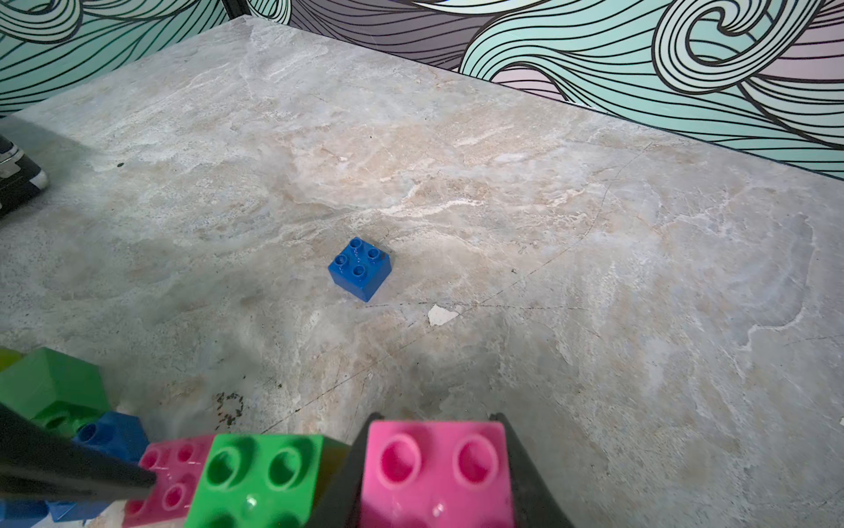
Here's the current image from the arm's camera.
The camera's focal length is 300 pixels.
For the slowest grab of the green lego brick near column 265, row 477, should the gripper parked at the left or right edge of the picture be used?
right

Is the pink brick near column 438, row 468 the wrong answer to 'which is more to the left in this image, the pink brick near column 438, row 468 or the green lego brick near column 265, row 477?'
yes

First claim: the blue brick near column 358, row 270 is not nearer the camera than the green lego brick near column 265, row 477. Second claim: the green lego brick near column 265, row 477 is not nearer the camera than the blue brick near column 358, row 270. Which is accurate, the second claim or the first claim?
the first claim

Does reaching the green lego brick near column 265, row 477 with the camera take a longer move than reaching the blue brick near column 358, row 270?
no

